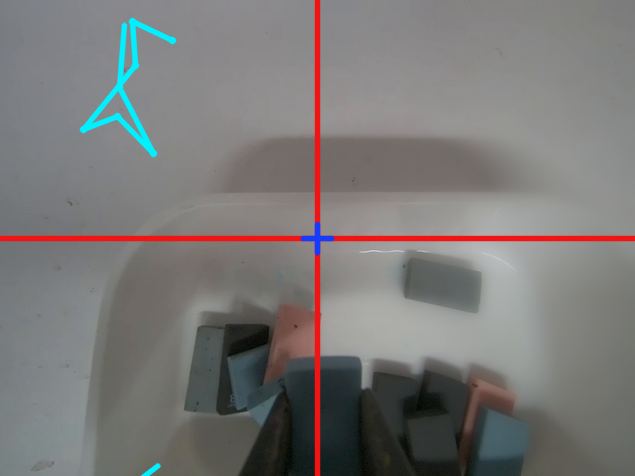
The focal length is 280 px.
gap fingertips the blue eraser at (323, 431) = 1.5 cm
